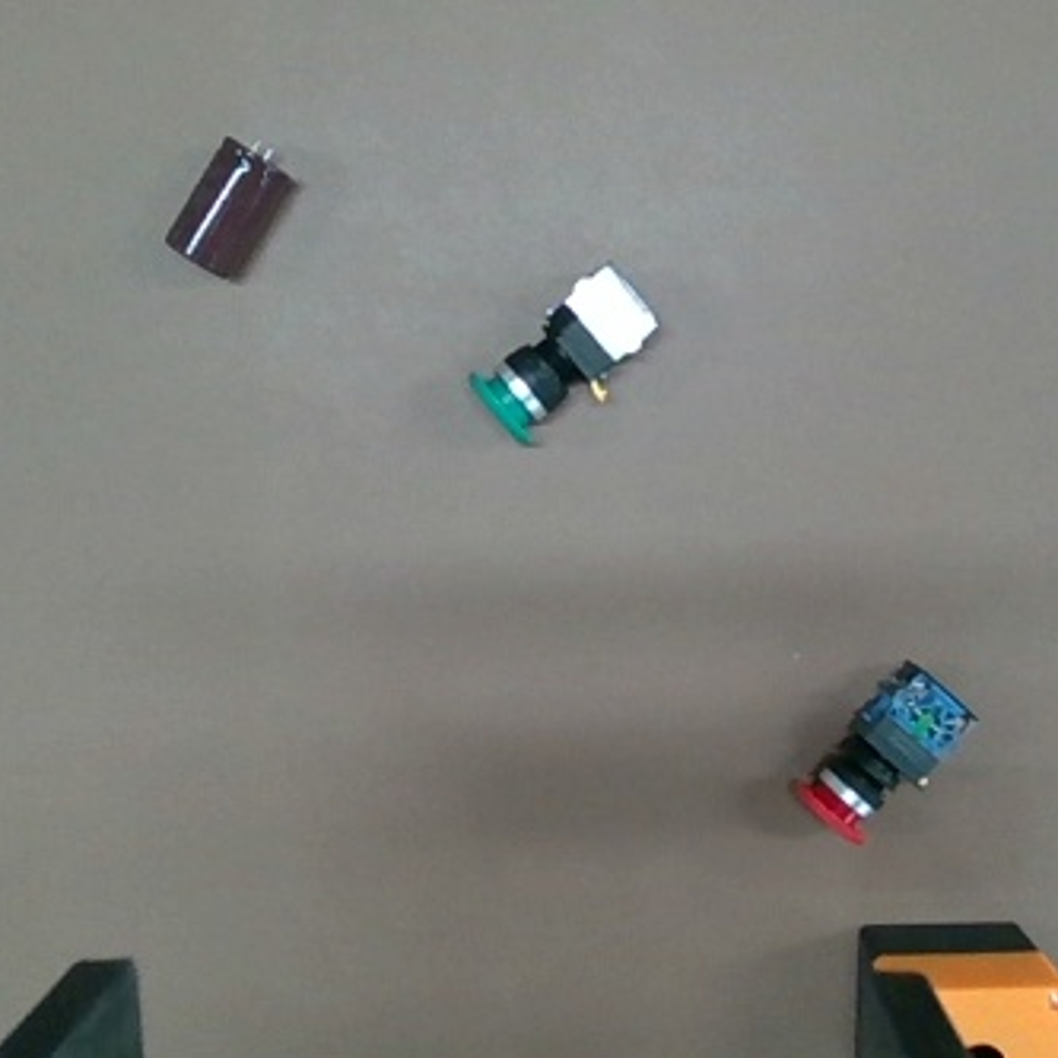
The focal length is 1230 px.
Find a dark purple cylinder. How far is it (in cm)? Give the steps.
Location: (243, 192)
Endpoints: (197, 265), (266, 151)
Apparent span = √((266 − 197)² + (265 − 151)²) = 133 px
Actual span ≈ 5.4 cm
Distance from the camera = focal length × actual span ÷ apparent span = 1230 × 5.4 ÷ 133 = 49.9 cm
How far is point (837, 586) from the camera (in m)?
0.545
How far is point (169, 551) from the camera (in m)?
0.542
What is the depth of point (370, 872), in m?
0.564
